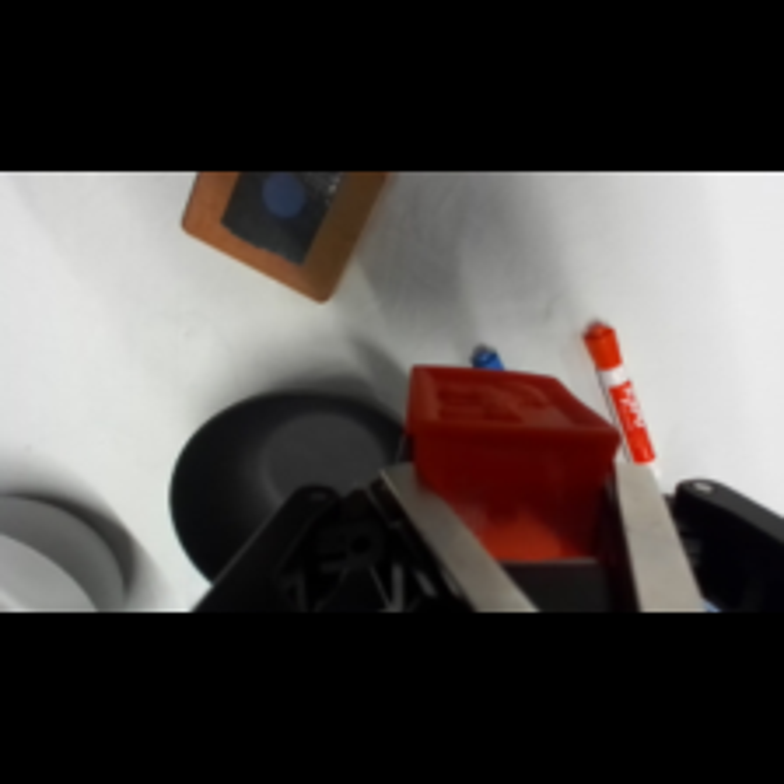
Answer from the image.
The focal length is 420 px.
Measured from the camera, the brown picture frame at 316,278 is 9.3 in away.
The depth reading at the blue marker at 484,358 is 10.9 in.
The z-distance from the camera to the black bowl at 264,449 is 12.2 in.
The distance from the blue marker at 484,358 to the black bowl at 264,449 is 6.7 in.
